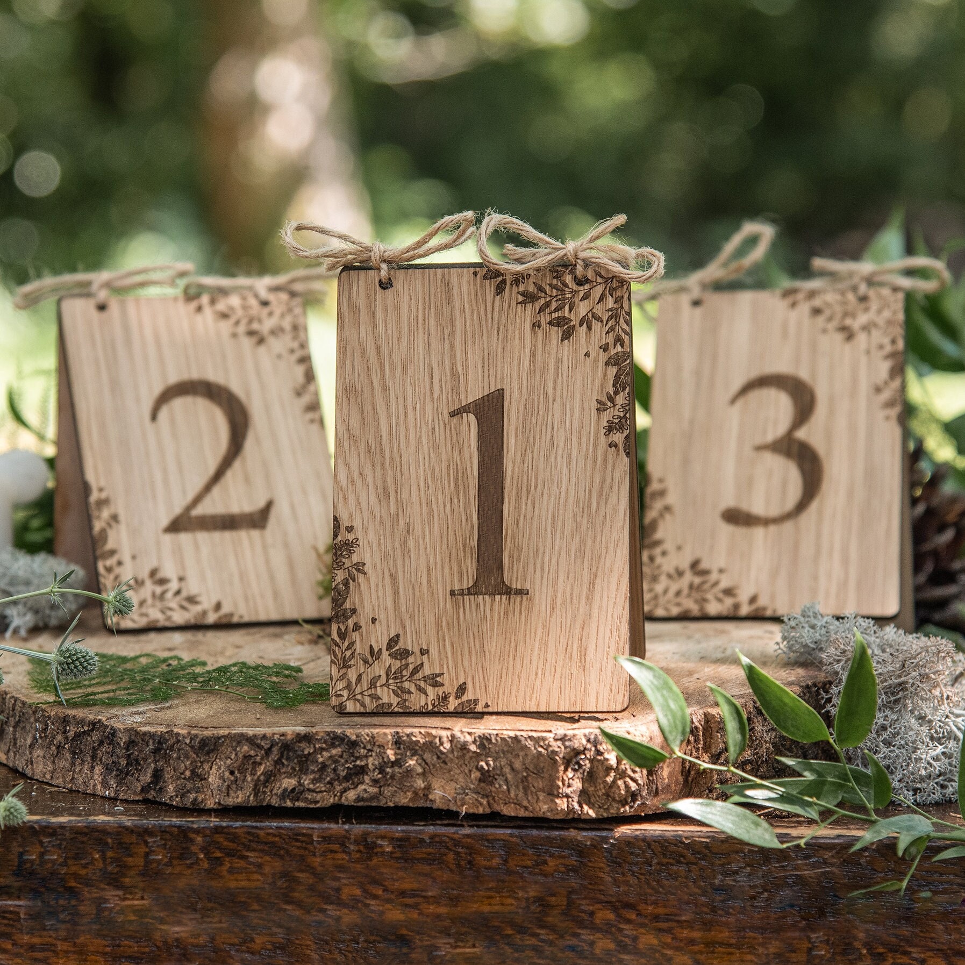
longest side of the wooden table number sign @ (484, 477) (cm) ... 16.5
depth reading for the jute string loop @ (376, 248) (cm) ... 46.4
the jute string loop @ (376, 248) maximum length (cm) ... 6.1
length (the engraved number 1 @ (487, 499)) (cm) ... 6.8
depth to the engraved number 1 @ (487, 499) (cm) ... 47.1
depth reading for the wooden table number sign @ (484, 477) (cm) ... 47.1
the wooden table number sign @ (484, 477) width, estimated (cm) ... 10.1
